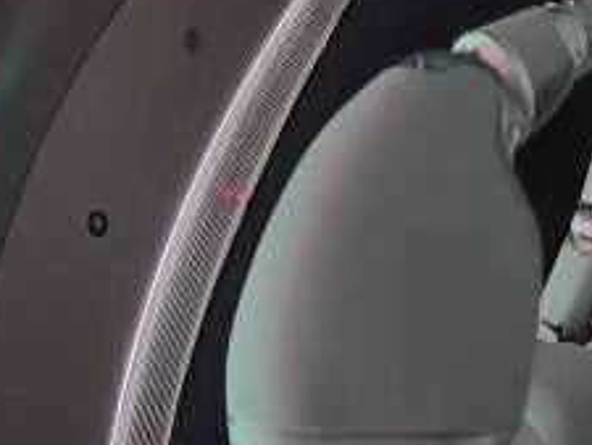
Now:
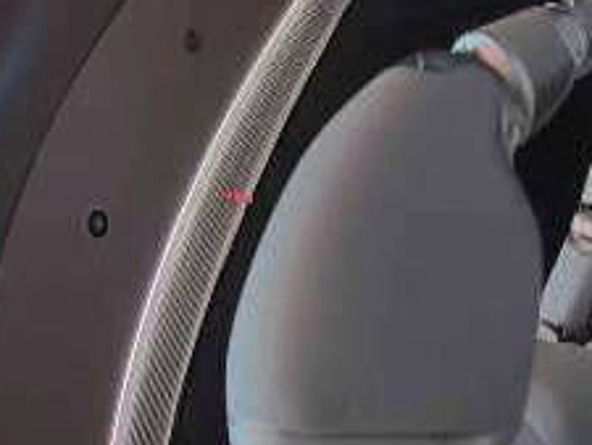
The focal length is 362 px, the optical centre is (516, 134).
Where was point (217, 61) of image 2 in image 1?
[216, 61]
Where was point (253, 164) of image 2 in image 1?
[253, 164]
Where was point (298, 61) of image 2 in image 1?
[298, 61]
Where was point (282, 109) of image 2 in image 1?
[282, 108]
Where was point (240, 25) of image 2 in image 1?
[240, 24]
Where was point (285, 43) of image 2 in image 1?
[285, 43]
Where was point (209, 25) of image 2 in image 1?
[209, 24]
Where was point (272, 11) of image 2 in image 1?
[272, 11]
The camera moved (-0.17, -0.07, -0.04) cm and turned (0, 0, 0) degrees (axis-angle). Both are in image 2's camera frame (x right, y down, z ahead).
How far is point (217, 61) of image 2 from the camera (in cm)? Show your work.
Match in image 1: (216, 61)
Lens distortion: too large to triangulate
Estimated depth: about 152.6 cm
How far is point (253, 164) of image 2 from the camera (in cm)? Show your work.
Match in image 1: (253, 164)
Lens distortion: too large to triangulate
Estimated depth: about 161.4 cm
